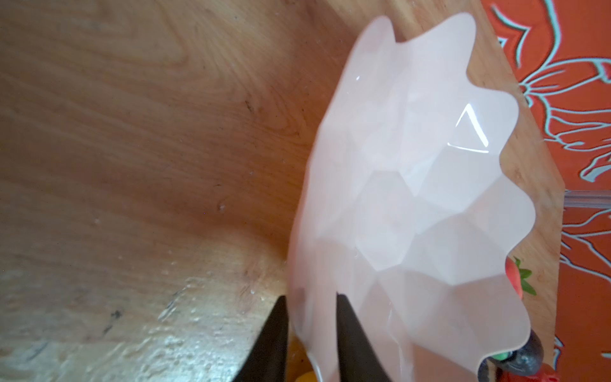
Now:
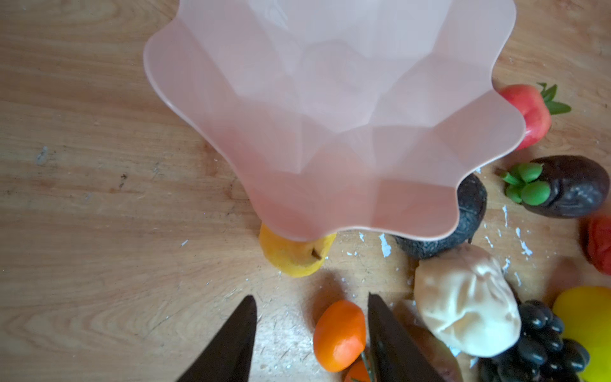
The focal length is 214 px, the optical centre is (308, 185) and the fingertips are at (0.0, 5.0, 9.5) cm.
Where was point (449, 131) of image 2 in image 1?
[467, 298]
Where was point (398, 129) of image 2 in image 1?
[425, 279]
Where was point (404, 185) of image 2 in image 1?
[435, 359]
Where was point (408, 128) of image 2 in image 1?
[433, 280]
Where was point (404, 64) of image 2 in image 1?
[441, 212]
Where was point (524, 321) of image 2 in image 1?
out of view
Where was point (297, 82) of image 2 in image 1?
[356, 210]
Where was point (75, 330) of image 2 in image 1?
out of view
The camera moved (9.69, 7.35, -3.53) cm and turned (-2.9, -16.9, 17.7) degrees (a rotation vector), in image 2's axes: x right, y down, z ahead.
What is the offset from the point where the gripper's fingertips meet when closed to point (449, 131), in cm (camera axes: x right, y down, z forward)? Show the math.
In image 1: (467, 298)
Lens distortion: small
With the camera's turn undone = (467, 298) rotated by (2.9, 16.9, -17.7) degrees = (631, 240)
Disparity in x = 631 - 449 = 182 px
Pixels from centre = 631 - 308 = 323 px
Depth = (focal length * move right - pixels from centre * move ahead) / disparity = (214 * 9.69 - 323 * (-3.53)) / 182 = (2073.66 - (-1140.19)) / 182 = 3213.85 / 182 = 17.7 cm
Right of the camera: about 11.7 cm
Down from the camera: about -4.1 cm
From the fingertips = (right, down, depth) - fingertips = (11.7, -4.1, 17.7) - (0.0, 5.0, 9.5) = (11.7, -9.1, 8.2) cm
Between the fingers? no
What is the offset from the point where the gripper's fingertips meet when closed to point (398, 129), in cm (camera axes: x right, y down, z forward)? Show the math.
In image 1: (425, 279)
Lens distortion: small
With the camera's turn undone = (425, 279) rotated by (2.9, 16.9, -17.7) degrees = (552, 229)
Disparity in x = 552 - 398 = 154 px
Pixels from centre = 552 - 308 = 244 px
Depth = (focal length * move right - pixels from centre * move ahead) / disparity = (214 * 9.69 - 244 * (-3.53)) / 154 = (2073.66 - (-861.32)) / 154 = 2934.98 / 154 = 19.1 cm
Right of the camera: about 8.0 cm
Down from the camera: about -4.6 cm
From the fingertips = (right, down, depth) - fingertips = (8.0, -4.6, 19.1) - (0.0, 5.0, 9.5) = (8.0, -9.6, 9.6) cm
Between the fingers? no
